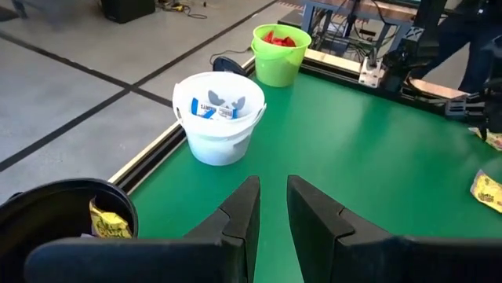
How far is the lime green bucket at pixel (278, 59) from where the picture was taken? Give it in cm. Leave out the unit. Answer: 60.6
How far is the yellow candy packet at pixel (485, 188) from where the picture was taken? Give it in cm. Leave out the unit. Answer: 47.0
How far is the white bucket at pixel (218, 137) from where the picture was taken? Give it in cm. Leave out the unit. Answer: 39.4
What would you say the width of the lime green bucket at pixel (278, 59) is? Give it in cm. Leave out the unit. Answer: 11.7
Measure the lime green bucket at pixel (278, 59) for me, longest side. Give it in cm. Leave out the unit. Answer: 16.7
